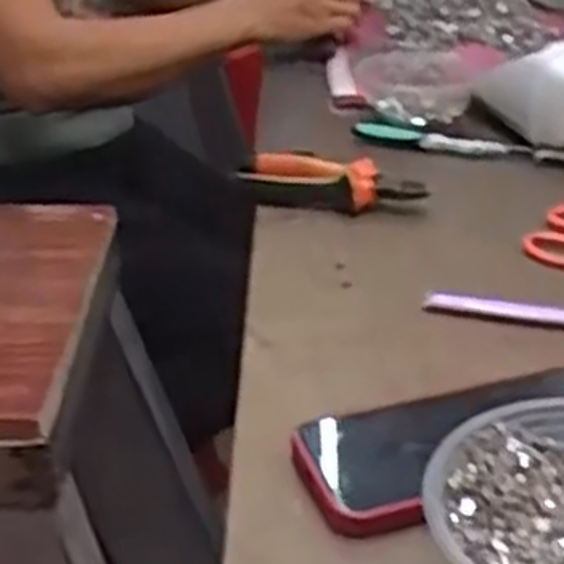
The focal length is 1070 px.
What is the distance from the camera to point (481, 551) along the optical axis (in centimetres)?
40.0

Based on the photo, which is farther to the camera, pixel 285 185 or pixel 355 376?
pixel 285 185

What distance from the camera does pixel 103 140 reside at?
125.9 cm

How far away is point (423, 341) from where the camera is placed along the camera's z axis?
64.2 cm

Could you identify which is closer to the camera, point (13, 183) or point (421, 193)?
point (421, 193)

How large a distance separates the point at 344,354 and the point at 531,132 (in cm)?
32.9

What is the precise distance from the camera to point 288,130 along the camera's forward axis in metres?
0.935

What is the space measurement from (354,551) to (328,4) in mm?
758

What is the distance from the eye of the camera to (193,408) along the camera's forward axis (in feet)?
3.527

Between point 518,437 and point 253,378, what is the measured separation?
0.198 meters

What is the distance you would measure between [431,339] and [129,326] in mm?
363

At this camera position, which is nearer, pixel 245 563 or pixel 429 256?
pixel 245 563

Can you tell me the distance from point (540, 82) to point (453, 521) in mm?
540

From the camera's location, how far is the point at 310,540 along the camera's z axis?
18.67 inches

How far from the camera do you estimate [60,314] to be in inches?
29.19

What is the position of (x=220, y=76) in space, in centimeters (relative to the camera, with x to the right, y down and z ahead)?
(-6.8, -23.1, 122.2)

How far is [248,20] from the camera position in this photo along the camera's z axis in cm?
108.8

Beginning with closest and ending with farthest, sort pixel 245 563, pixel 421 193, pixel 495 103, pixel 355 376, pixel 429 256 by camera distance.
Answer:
pixel 245 563 → pixel 355 376 → pixel 429 256 → pixel 421 193 → pixel 495 103

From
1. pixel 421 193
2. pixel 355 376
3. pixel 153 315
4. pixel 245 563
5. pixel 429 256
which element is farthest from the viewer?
pixel 153 315

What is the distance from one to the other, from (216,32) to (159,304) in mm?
280

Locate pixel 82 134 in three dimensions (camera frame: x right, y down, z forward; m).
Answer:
(-0.224, -0.166, 1.234)

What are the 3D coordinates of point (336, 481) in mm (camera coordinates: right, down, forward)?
(26, 95, 509)

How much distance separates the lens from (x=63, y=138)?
120.6cm
